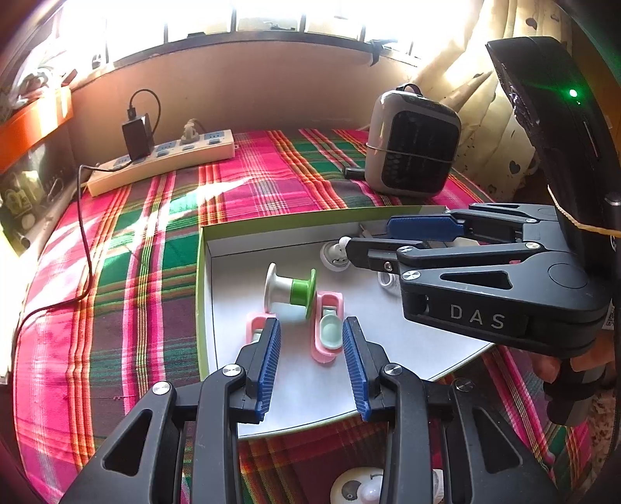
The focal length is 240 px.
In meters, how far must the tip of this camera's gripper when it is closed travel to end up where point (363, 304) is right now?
0.06

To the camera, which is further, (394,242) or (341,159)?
(341,159)

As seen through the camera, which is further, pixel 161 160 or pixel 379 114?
pixel 161 160

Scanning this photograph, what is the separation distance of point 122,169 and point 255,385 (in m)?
0.37

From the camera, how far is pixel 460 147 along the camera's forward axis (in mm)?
571

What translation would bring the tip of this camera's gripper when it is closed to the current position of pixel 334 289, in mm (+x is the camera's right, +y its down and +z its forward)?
(19, -15, 52)

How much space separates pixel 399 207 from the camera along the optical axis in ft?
0.69

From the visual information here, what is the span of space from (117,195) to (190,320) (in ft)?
0.84

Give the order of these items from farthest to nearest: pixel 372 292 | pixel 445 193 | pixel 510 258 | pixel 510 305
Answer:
pixel 445 193
pixel 372 292
pixel 510 258
pixel 510 305

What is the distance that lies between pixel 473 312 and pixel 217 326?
149 millimetres

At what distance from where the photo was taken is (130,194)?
9.97 inches

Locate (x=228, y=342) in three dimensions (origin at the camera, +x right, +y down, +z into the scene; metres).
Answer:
(-0.055, 0.052, 0.146)

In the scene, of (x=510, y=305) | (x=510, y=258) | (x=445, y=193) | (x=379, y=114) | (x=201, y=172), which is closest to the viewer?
(x=510, y=305)

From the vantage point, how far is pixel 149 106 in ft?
1.05

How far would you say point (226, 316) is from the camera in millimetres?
158

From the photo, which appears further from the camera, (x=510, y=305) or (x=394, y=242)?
(x=394, y=242)

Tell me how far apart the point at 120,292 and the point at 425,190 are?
0.35 m

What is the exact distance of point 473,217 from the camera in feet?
0.41

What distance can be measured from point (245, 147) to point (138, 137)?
18.0 centimetres

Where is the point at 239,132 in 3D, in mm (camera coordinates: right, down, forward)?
(-142, -261, 412)

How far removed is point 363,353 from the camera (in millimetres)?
89

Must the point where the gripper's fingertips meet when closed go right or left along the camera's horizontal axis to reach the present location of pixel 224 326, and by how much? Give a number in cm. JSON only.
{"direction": "left", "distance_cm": 5.9}

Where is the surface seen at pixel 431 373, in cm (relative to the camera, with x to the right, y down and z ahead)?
(8.6, 7.9, 14.3)

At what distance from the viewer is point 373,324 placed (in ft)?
0.55

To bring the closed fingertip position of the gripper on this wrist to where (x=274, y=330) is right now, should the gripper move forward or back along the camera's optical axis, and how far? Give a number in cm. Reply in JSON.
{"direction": "back", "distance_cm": 2.1}

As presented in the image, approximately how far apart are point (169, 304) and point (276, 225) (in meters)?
0.11

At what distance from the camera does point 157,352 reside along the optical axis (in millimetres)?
133
